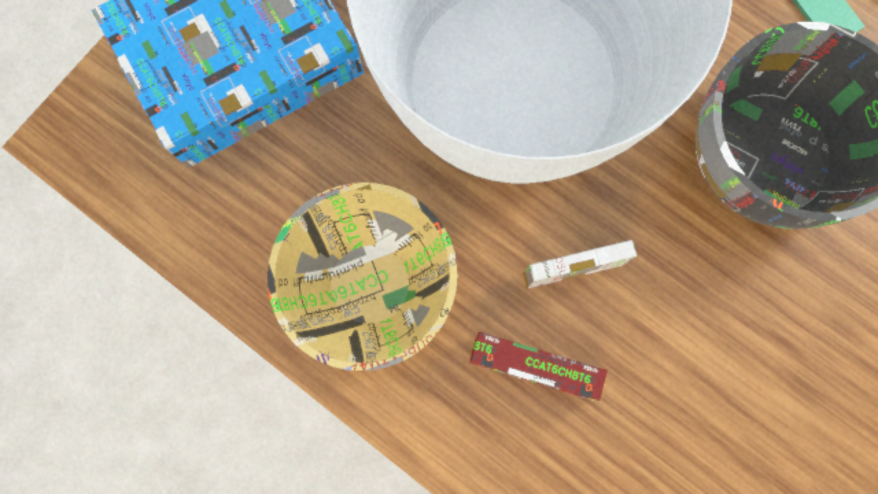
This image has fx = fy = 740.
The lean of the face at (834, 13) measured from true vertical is 90°.
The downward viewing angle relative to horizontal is 80°.
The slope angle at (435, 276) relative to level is 59°.
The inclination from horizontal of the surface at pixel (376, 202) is 66°.
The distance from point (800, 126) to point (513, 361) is 264 millimetres.
